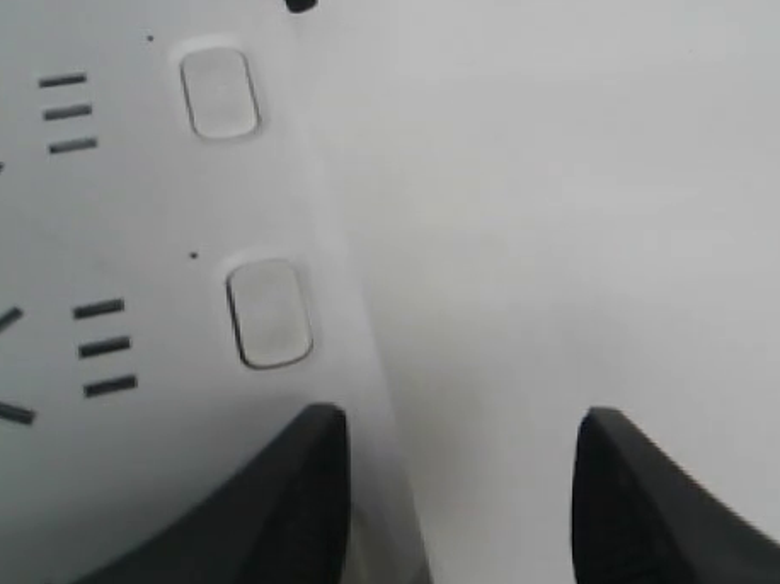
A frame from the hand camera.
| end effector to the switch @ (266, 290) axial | 3 centimetres |
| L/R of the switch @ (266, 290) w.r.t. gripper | left |
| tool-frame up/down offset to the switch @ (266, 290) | up by 2 centimetres |
